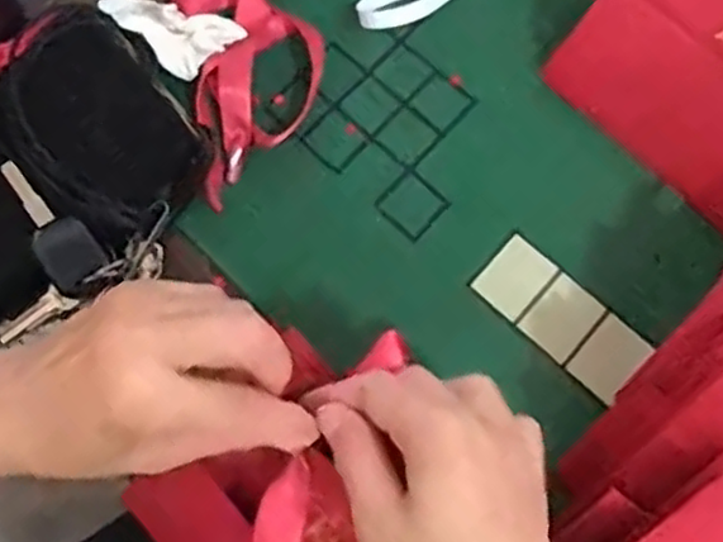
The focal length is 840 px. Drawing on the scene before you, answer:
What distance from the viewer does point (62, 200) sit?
1.370 feet

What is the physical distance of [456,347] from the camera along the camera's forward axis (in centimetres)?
44.0

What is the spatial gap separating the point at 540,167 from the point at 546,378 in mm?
116

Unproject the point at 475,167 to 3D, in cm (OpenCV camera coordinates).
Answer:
(6.3, -5.8, 46.7)

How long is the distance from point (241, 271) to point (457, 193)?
0.413 ft

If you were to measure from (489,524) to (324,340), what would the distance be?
0.17 m

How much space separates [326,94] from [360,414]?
203 millimetres

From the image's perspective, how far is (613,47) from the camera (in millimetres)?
456

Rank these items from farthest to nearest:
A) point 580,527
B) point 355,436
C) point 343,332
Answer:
1. point 343,332
2. point 580,527
3. point 355,436

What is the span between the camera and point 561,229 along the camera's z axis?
462mm

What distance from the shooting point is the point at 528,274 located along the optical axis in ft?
1.49

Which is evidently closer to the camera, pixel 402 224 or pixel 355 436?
pixel 355 436

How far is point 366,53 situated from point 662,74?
161 mm

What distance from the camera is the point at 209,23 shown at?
0.45 meters

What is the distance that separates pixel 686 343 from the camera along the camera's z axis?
1.306 feet

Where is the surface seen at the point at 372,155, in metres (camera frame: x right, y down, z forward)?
(0.006, -0.065, 0.464)

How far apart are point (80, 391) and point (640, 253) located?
297 millimetres

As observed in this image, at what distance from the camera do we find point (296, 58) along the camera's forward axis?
18.50 inches

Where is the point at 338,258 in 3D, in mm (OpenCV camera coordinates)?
(-13, -7, 446)

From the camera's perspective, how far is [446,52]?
481 mm

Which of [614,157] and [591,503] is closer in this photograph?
[591,503]

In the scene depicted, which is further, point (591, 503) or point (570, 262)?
point (570, 262)

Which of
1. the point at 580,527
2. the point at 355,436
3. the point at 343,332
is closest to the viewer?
the point at 355,436
